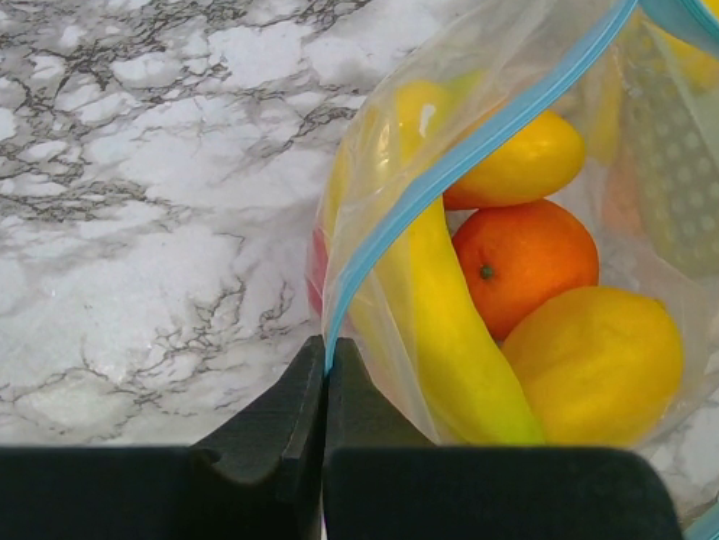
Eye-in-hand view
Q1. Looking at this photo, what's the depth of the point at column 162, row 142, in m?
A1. 0.334 m

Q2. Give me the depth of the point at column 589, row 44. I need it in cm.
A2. 12.1 cm

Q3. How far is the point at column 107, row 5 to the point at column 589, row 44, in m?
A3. 0.321 m

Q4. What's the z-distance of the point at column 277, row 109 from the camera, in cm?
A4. 34.7 cm

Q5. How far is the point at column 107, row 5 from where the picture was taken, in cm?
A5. 34.3 cm

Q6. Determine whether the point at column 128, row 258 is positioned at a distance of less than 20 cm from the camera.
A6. no

